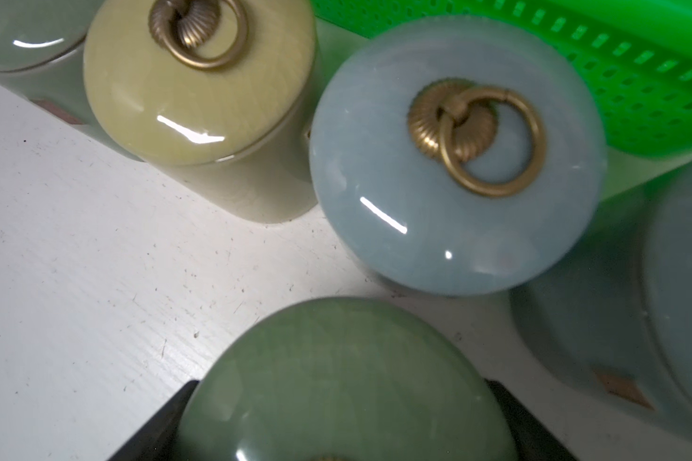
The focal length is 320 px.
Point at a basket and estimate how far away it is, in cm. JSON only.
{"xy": [670, 27], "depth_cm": 9.2}
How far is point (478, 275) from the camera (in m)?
0.08
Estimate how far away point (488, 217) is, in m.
0.08
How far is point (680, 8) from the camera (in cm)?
8.8
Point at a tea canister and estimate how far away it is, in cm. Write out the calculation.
Location: (202, 86)
Endpoints: (85, 76), (318, 84)
Apparent size = √((318 - 85)² + (84 - 76)²) = 233 px
Real size ≈ 7.3 cm
Distance = focal length · real size / apparent size = 320 · 7.3 / 233 = 10.0 cm
